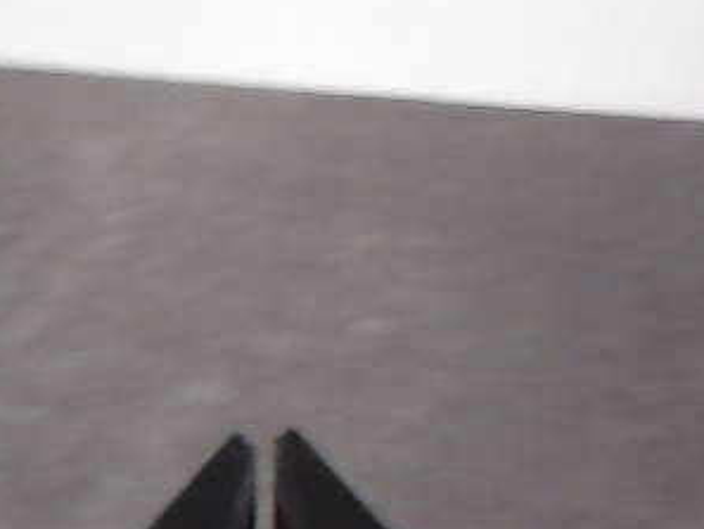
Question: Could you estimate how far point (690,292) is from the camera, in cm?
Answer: About 56.2 centimetres.

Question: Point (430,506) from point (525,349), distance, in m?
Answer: About 0.118 metres.

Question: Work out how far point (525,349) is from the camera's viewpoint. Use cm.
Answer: About 51.2 centimetres.

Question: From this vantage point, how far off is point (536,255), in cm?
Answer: About 58.5 centimetres.

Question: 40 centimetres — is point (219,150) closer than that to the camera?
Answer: No.

